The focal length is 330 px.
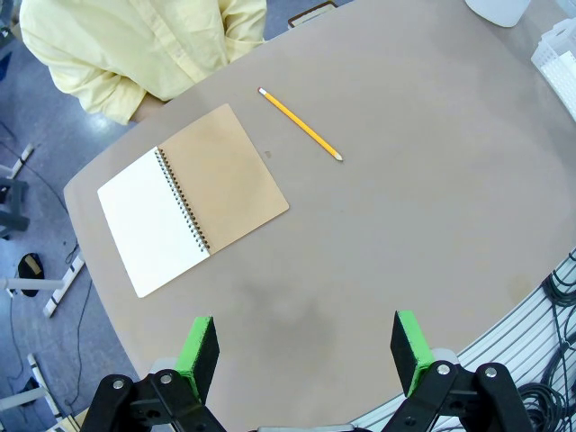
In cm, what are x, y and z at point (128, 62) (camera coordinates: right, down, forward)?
(-27.2, -27.0, 46.7)

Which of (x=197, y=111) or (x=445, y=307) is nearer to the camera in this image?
(x=445, y=307)

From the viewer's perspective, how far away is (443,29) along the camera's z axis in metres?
0.481

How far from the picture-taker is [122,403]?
0.080m

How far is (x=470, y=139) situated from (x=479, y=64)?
15.9 centimetres

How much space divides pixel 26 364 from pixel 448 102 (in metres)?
2.524

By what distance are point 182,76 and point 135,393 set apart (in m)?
0.602

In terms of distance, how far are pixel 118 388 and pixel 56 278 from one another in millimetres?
1923

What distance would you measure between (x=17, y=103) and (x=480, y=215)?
9.314 feet

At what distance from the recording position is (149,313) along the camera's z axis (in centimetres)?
47.8

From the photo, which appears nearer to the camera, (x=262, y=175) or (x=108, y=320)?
(x=262, y=175)

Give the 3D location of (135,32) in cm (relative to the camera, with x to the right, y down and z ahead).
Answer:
(-24.7, -30.5, 42.9)

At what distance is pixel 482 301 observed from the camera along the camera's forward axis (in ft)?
1.358

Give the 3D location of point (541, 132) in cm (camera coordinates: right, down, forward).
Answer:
(44.5, -15.3, 43.2)

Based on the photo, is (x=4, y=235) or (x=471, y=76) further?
(x=4, y=235)

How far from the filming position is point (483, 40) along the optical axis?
0.468 m

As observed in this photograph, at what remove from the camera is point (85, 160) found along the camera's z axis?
5.104ft

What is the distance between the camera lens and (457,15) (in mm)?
482

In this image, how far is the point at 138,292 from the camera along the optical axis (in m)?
0.484

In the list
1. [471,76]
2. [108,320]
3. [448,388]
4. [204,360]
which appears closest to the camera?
[448,388]

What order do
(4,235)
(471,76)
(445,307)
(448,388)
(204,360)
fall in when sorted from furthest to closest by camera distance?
(4,235), (471,76), (445,307), (204,360), (448,388)

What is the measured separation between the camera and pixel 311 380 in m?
0.432

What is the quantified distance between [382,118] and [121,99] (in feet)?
1.581
